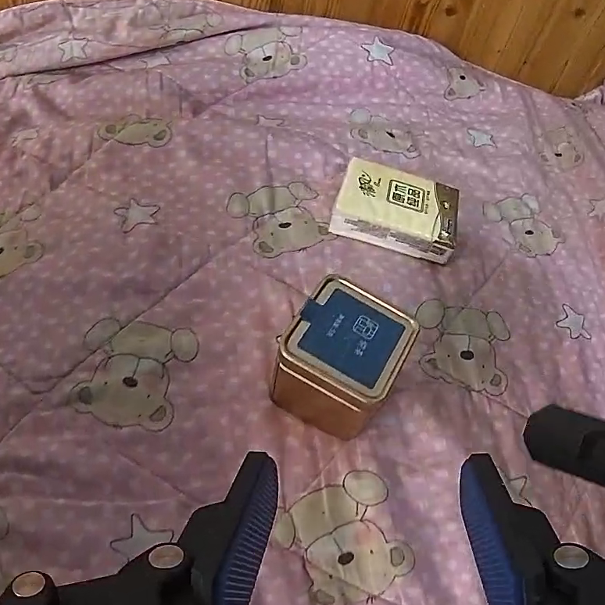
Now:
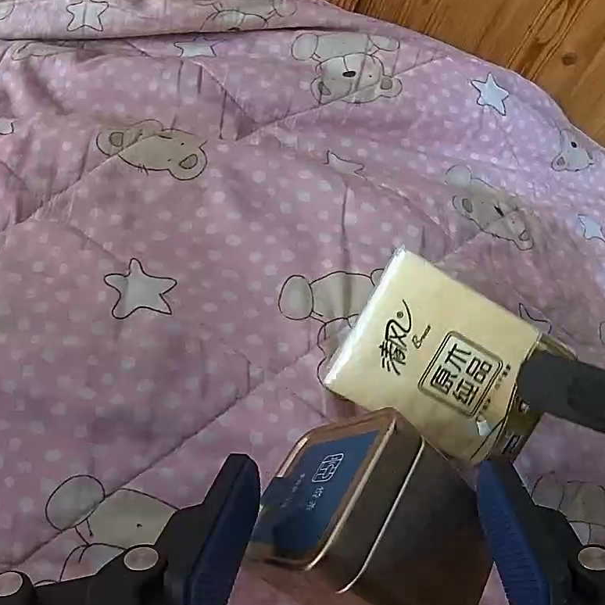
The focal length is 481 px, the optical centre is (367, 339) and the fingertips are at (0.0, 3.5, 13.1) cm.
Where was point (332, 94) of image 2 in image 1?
[256, 75]
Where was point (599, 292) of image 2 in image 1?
[484, 182]
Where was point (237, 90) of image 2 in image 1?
[188, 84]
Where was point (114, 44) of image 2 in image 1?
[96, 67]
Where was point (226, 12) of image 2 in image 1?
[172, 31]
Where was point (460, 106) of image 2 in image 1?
[354, 65]
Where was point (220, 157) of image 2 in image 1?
[181, 129]
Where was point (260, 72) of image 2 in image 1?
[203, 69]
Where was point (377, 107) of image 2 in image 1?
[290, 78]
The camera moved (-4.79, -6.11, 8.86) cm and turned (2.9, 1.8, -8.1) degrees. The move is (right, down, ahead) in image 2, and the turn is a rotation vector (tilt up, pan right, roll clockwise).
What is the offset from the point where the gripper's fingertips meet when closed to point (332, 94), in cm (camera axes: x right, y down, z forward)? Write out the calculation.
Same point in image 1: (256, 75)
Lens distortion: too large to triangulate
Depth: about 24.0 cm
Right of the camera: about -1.9 cm
Down from the camera: about -13.5 cm
Offset = (right, down, depth) - fingertips = (-1.9, -13.5, 24.0) - (0.0, 3.5, 13.1) = (-1.9, -17.0, 10.9) cm
Would closing now pinch that exact spot? no
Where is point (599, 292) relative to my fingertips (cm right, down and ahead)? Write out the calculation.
Same point in image 1: (484, 182)
Lens distortion: too large to triangulate
Depth: about 26.6 cm
Right of the camera: about 14.0 cm
Down from the camera: about -2.8 cm
Offset = (right, down, depth) - fingertips = (14.0, -2.8, 26.6) - (0.0, 3.5, 13.1) = (14.0, -6.3, 13.5) cm
Would closing now pinch that exact spot? no
